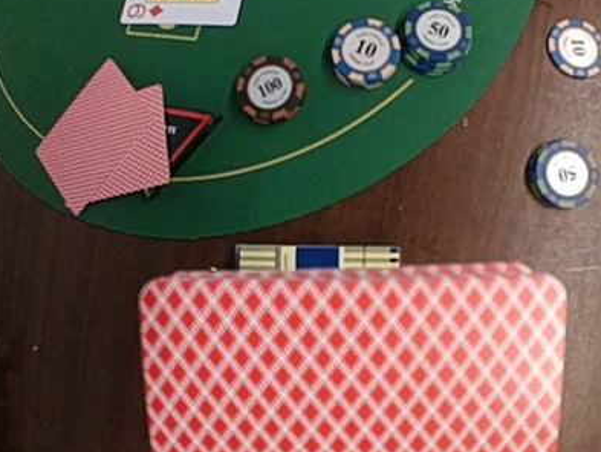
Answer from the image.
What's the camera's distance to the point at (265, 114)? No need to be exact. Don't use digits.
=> two hundred ninety-four millimetres
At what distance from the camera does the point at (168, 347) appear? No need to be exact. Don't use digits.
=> seventy-three millimetres
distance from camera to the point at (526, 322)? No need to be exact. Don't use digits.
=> sixty-eight millimetres
